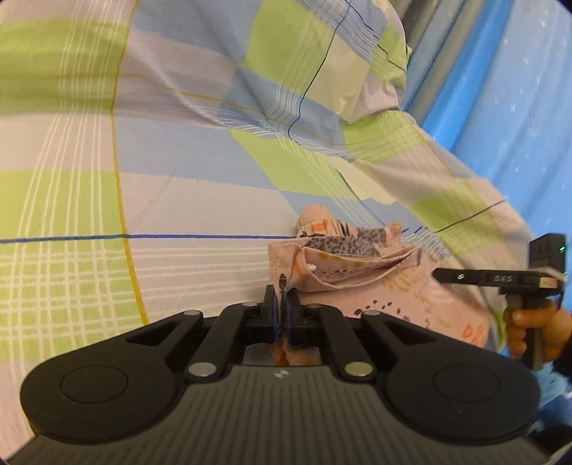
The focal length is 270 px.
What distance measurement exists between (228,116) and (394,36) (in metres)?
0.502

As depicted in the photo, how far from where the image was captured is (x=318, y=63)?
423mm

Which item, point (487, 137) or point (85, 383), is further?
point (487, 137)

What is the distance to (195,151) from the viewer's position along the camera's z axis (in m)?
0.279

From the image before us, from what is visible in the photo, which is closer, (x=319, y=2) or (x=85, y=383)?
(x=85, y=383)

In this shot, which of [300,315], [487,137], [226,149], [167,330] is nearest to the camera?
[167,330]

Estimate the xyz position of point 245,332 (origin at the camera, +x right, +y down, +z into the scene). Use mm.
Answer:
(-13, 38, 91)

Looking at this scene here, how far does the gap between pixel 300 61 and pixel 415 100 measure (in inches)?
17.22

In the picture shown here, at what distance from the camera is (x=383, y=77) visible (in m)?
0.560

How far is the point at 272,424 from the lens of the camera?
0.141 feet

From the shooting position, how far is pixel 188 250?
167 millimetres

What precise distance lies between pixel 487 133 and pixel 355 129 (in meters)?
0.386

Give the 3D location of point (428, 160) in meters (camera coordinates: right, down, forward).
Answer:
(0.323, -0.151, 0.510)

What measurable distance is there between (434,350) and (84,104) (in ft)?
1.259

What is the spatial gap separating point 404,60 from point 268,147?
1.712ft

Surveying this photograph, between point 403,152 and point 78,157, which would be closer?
point 78,157

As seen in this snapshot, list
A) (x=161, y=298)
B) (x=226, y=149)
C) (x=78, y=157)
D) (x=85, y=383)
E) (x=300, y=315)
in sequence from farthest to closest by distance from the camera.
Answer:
(x=226, y=149) → (x=78, y=157) → (x=161, y=298) → (x=300, y=315) → (x=85, y=383)

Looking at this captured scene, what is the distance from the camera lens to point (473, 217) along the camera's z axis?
0.436 meters

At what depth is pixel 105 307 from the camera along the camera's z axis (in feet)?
0.347

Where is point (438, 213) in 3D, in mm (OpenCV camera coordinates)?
(322, -32, 481)

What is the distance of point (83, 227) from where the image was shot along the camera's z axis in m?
0.134

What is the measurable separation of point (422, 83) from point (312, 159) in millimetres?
503

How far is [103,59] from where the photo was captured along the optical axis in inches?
8.17
